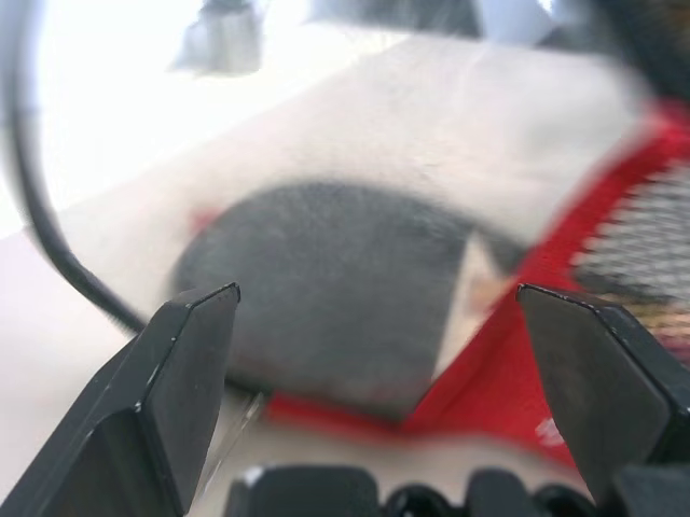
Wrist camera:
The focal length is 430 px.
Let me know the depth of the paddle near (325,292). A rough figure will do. 23 centimetres, roughly.
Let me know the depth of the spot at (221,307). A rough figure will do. 9 centimetres, roughly.
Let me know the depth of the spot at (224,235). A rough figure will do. 28 centimetres, roughly.
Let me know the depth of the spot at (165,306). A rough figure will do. 8 centimetres, roughly.
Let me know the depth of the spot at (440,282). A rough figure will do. 24 centimetres, roughly.
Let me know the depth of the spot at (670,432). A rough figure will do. 6 centimetres, roughly.
